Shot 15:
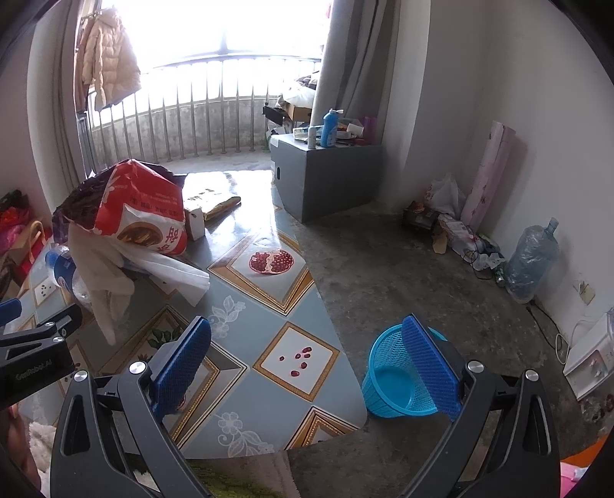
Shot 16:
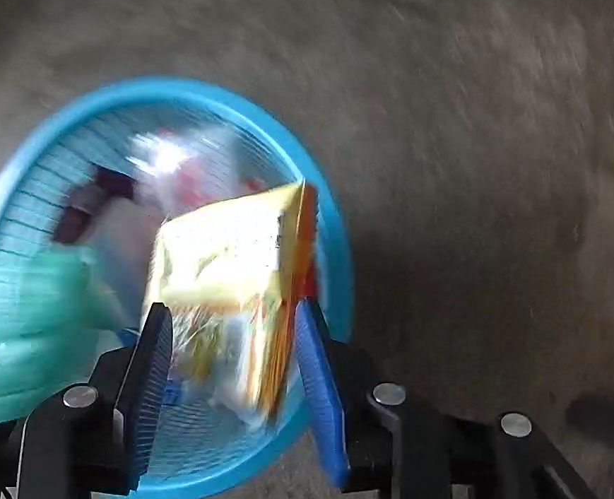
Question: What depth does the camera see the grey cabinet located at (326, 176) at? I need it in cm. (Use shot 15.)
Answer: I'd estimate 114.2 centimetres.

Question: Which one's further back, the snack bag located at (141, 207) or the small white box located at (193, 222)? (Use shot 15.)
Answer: That would be the small white box.

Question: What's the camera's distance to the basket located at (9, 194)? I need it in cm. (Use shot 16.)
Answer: Depth: 24.2 centimetres.

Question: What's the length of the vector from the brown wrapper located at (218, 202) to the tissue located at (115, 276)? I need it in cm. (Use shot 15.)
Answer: It comes to 25.3 centimetres.

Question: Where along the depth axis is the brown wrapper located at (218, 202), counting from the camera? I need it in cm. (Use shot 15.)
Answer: Depth: 41.2 centimetres.

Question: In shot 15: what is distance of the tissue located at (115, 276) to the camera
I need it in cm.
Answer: The camera is 19.2 centimetres from the tissue located at (115, 276).

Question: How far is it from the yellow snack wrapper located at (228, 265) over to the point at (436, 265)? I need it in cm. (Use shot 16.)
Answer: Around 27.8 centimetres.

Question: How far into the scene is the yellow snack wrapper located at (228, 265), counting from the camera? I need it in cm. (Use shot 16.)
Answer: It's roughly 16.5 centimetres from the lens.

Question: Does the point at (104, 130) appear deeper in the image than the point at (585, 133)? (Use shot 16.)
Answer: no

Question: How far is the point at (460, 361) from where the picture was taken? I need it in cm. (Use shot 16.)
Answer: I'd estimate 38.0 centimetres.

